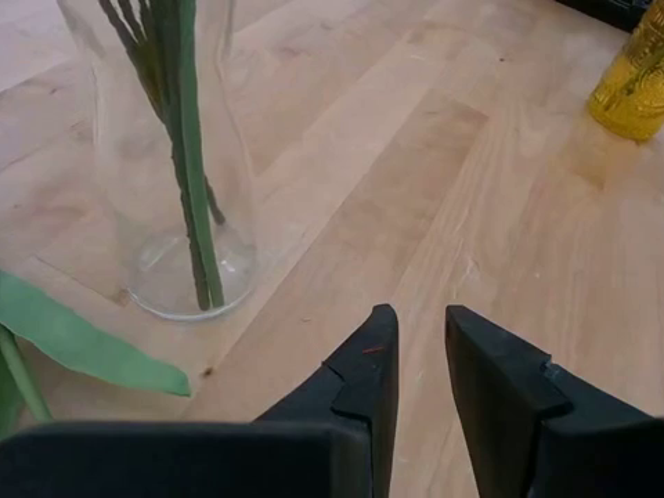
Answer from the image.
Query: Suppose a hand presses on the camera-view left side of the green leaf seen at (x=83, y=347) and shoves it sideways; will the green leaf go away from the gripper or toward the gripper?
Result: toward the gripper
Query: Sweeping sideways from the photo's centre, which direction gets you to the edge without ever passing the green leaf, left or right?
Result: right
